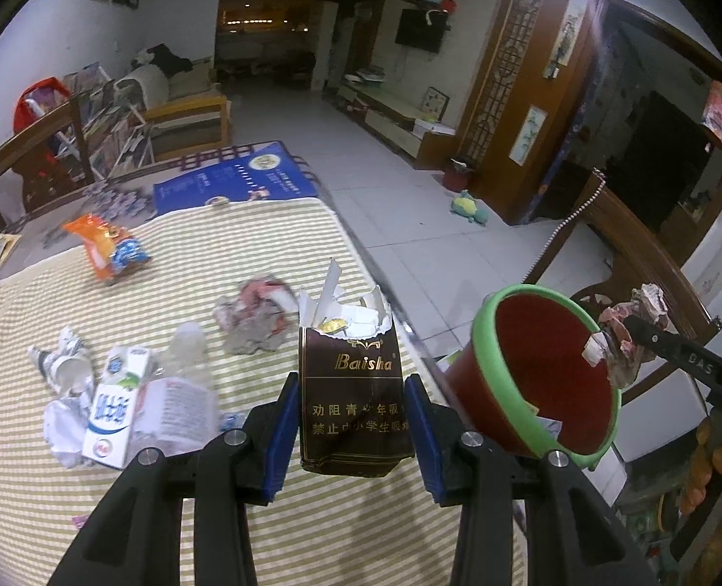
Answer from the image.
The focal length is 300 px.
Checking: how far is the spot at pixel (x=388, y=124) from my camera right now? The camera is 2517 mm from the spot at pixel (x=388, y=124).
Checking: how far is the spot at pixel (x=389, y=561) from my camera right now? The camera is 169 mm from the spot at pixel (x=389, y=561).
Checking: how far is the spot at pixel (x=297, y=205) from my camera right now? The camera is 427 mm from the spot at pixel (x=297, y=205).
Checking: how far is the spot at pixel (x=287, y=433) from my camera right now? The camera is 85 mm from the spot at pixel (x=287, y=433).
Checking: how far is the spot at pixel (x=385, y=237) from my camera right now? The camera is 1662 mm from the spot at pixel (x=385, y=237).
